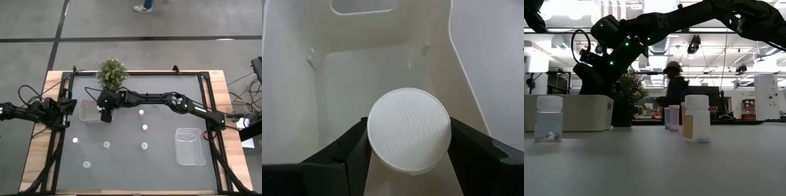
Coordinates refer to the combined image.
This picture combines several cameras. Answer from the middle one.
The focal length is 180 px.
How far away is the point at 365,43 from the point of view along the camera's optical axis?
19.8cm

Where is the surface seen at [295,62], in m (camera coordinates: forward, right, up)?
(0.149, -0.082, 0.030)

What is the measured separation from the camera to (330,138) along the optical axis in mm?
164

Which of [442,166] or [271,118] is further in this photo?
[442,166]

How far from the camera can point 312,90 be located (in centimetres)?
17.5

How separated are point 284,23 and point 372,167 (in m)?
0.138

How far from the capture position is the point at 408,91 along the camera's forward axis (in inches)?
3.85

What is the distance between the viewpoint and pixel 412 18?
17.5 centimetres

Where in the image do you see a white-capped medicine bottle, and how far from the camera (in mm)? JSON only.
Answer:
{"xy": [409, 130], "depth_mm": 91}

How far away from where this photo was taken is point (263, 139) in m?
0.089

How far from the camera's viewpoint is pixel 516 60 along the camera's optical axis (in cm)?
21.7

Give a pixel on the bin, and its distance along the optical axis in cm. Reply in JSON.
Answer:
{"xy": [359, 70], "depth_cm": 19.3}

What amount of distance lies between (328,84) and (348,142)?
12.6 cm

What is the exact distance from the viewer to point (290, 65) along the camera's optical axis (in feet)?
0.451

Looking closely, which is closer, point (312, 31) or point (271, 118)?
point (271, 118)

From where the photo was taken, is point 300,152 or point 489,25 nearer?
point 300,152

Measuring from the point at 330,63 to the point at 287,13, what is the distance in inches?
2.57

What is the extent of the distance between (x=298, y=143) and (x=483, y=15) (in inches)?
10.74

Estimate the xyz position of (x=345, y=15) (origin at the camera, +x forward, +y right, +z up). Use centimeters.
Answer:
(16.6, -4.5, 7.9)
